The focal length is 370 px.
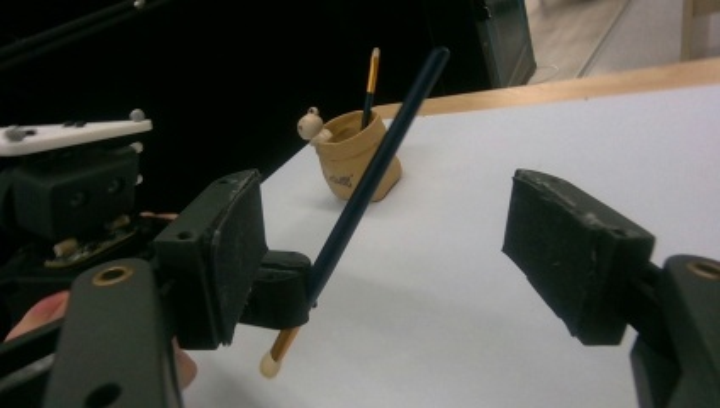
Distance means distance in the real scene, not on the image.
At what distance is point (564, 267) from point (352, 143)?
0.28 meters

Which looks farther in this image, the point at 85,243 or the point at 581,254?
the point at 85,243

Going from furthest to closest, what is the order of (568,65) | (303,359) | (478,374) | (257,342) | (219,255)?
(568,65)
(257,342)
(303,359)
(478,374)
(219,255)

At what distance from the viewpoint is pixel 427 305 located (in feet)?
0.83

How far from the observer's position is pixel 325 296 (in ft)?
1.00

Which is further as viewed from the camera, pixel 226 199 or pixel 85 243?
pixel 85 243

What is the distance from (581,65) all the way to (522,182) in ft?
7.68

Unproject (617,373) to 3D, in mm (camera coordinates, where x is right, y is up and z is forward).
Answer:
(124, -81, 176)

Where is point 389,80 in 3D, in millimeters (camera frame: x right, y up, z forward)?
(115, 466, 1400)

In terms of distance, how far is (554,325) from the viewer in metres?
0.21

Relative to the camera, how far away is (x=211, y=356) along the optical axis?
0.993 ft

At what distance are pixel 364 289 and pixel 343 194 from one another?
0.445 ft

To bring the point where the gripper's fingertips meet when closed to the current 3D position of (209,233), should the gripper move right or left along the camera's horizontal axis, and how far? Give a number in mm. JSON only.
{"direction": "left", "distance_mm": 39}

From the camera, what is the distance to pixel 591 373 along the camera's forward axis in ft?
0.59

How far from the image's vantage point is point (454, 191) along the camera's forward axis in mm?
346

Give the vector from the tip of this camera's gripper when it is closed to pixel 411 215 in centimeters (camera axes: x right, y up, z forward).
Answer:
(4.0, -0.4, 23.2)

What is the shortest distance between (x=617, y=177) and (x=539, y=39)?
9.067 feet

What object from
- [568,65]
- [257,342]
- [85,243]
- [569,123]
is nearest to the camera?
[85,243]

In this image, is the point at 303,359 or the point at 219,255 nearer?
the point at 219,255

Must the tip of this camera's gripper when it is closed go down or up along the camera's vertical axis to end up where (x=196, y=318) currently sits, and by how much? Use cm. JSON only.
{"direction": "down", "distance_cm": 1.7}

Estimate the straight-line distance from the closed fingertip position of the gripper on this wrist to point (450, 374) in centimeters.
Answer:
14.0

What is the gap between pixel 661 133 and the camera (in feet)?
0.96

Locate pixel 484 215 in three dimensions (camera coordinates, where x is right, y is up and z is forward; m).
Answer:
(0.103, -0.009, 0.303)

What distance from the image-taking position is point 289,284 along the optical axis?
0.14 m

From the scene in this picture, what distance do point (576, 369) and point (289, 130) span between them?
3.949ft

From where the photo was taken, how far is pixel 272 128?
4.092 ft

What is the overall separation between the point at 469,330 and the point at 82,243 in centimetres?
21.3
